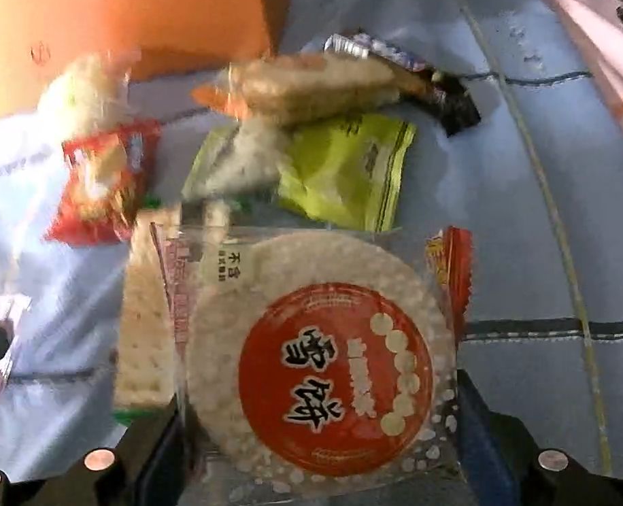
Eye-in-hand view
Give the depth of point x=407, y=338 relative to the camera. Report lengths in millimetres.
88 millimetres

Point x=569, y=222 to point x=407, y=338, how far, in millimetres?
116 millimetres

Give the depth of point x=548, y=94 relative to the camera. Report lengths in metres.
0.195 metres

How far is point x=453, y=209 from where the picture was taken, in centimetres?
16.7 centimetres

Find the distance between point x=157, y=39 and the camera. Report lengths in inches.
9.8 inches

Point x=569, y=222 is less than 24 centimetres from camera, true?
yes

